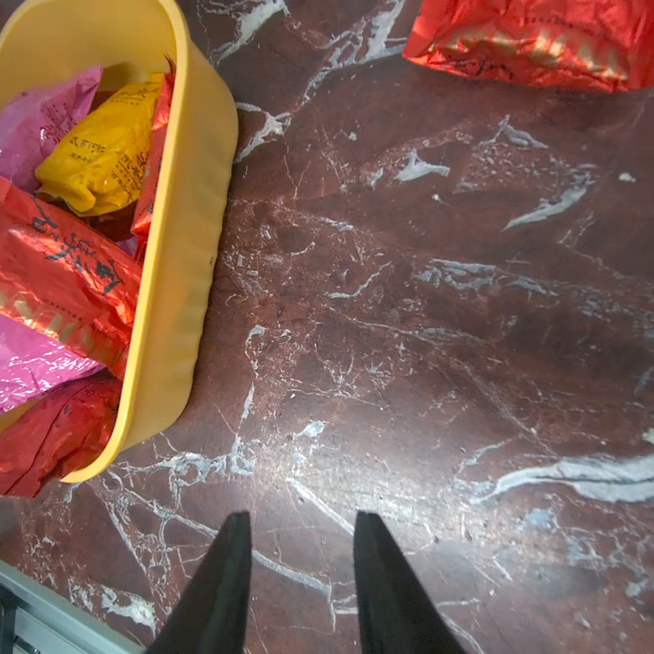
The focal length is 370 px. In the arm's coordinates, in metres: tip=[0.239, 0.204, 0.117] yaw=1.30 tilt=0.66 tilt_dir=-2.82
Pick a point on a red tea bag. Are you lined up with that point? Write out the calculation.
Red tea bag: at (20, 257)
Going straight down, the gripper lands at: (383, 438)
Offset right in the picture: about -0.152 m
Offset up in the picture: about 0.083 m
Picture right, in the arm's axes = (cos(yaw), sin(yaw)) = (cos(1.30), sin(1.30)) = (0.267, 0.964)
Picture up, in the arm's axes = (-sin(yaw), cos(yaw)) = (-0.964, 0.267)
Move = offset right * picture right + offset up * picture up = -0.152 * (0.267, 0.964) + 0.083 * (-0.964, 0.267) = (-0.121, -0.124) m
Goal = tip + move = (0.239, 0.204) + (-0.121, -0.124) = (0.118, 0.080) m
Length of the move = sqrt((-0.121)^2 + (-0.124)^2) = 0.173 m
Lined up (within 0.02 m)? 0.173 >= 0.02, so no
